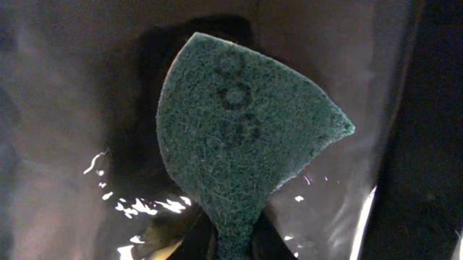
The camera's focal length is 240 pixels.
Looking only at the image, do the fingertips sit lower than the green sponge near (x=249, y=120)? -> Yes.
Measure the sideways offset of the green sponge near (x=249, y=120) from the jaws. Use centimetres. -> 0.7 cm right or so.
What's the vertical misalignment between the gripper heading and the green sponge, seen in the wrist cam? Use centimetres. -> Offset is 4.1 cm up.
